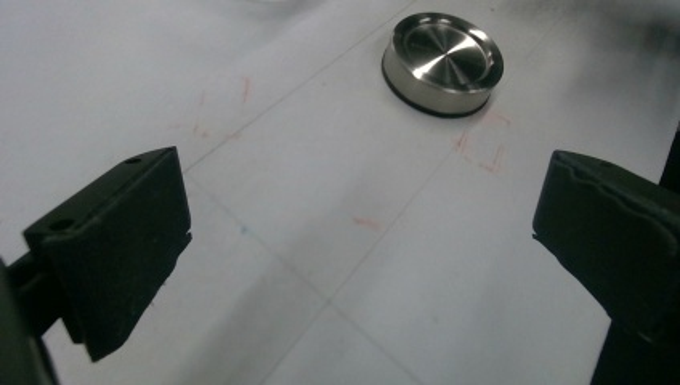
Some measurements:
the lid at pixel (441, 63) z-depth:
0.206 meters
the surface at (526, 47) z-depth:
0.258 meters
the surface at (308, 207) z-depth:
0.169 meters
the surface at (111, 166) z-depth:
0.164 meters
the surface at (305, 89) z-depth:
0.205 meters
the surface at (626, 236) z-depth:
0.065 meters
